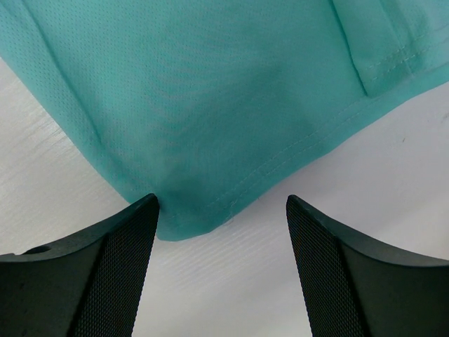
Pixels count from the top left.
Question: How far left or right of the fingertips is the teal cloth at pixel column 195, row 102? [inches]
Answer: 0.5in to the left

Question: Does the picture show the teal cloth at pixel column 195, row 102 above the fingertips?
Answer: yes

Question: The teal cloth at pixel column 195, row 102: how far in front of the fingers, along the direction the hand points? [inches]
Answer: 1.3in

